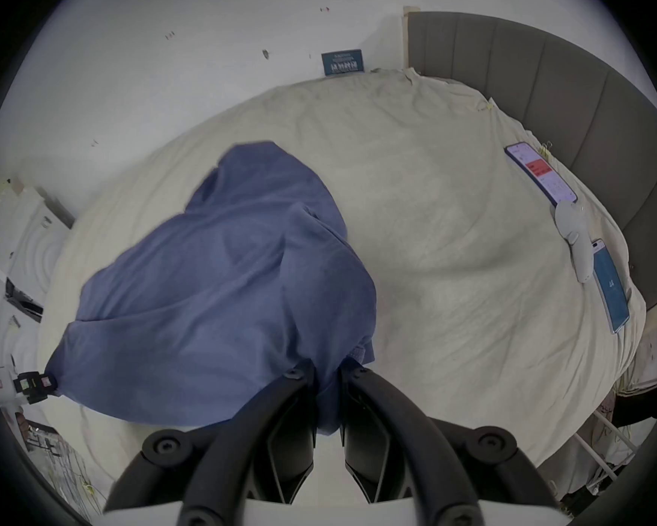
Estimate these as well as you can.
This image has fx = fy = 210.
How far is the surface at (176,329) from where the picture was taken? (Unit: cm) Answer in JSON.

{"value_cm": 20.9}

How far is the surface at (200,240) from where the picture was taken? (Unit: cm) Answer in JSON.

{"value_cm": 26.8}

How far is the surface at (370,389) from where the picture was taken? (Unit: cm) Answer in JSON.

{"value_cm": 7.1}

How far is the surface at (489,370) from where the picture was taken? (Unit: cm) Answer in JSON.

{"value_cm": 14.8}

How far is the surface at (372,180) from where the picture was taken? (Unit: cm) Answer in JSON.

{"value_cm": 28.0}

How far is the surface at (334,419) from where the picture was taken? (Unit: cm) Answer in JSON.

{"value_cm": 8.6}

